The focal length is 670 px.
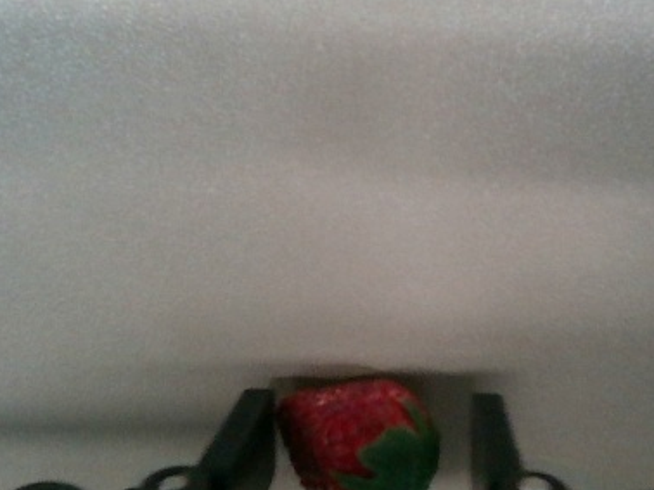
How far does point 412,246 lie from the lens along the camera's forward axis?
0.490 ft

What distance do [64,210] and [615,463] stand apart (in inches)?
5.61

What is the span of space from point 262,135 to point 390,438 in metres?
0.068

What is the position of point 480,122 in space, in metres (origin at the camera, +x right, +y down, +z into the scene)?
(0.033, -0.026, 0.139)

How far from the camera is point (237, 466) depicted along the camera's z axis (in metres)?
0.135

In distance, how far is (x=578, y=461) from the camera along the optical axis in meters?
0.163

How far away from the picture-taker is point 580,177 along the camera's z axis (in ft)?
0.462

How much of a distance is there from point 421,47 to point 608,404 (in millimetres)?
96

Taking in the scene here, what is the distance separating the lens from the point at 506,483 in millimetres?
119

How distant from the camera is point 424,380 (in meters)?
0.159

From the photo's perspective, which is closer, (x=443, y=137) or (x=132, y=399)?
(x=443, y=137)

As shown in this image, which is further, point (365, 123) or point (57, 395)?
point (57, 395)

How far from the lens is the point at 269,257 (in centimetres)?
15.3

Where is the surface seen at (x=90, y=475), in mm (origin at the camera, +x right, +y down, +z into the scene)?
(-56, 55, 174)

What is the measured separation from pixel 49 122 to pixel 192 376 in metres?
0.065

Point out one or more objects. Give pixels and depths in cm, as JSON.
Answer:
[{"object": "strawberry", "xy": [359, 451], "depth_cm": 13.8}]

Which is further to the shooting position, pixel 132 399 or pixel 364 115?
pixel 132 399

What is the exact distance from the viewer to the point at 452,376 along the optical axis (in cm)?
15.8
